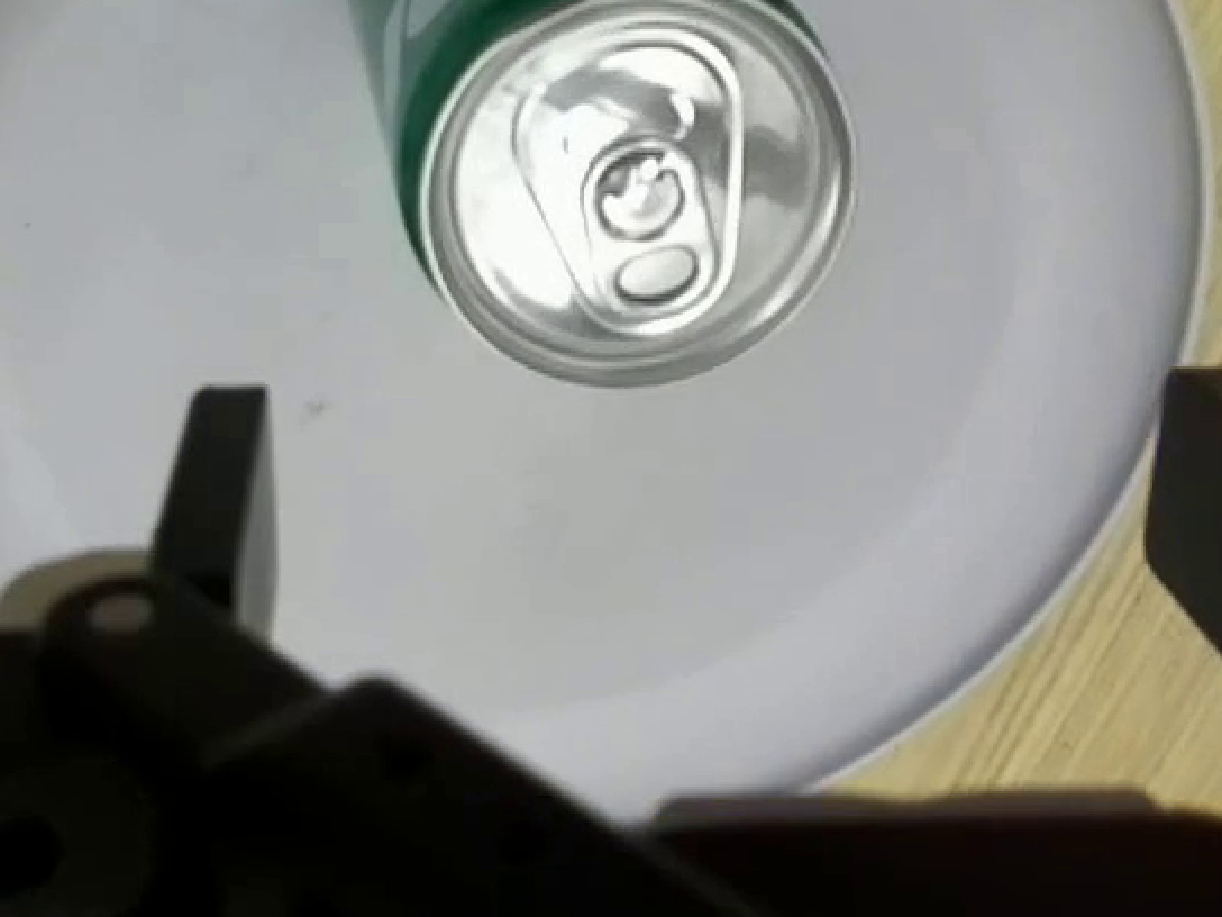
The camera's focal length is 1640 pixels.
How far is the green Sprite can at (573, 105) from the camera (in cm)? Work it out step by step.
True size: about 5.2 cm
Opposite edges: (392, 151), (817, 44)
Size in the image = sqrt((817 - 392)^2 + (151 - 44)^2) = 438 px
Depth = focal length * true size / size in the image = 1640 * 5.2 / 438 = 19.5 cm
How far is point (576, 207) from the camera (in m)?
0.200
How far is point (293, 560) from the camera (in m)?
0.342
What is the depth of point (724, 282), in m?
0.204
